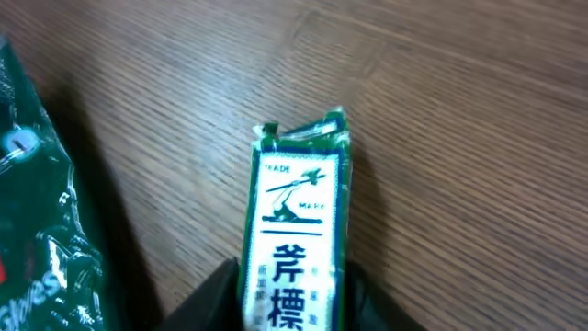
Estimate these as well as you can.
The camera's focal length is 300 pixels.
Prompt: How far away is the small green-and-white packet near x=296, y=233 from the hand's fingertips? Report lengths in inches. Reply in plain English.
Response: Roughly 0.9in.

